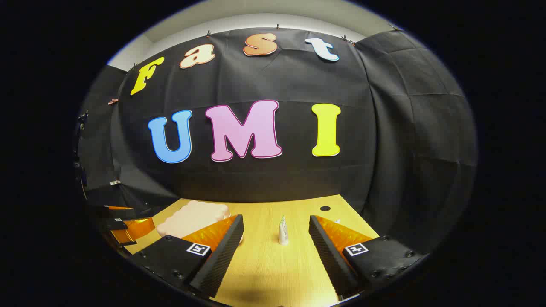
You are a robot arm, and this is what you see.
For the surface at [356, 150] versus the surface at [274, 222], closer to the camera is the surface at [274, 222].
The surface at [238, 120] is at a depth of 60 centimeters.
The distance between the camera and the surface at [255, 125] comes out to 61 centimeters.
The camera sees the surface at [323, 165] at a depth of 69 centimeters.
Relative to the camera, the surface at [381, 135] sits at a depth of 63 centimeters.
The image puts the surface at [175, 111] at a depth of 56 centimeters.
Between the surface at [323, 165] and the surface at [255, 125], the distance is 42 centimeters.
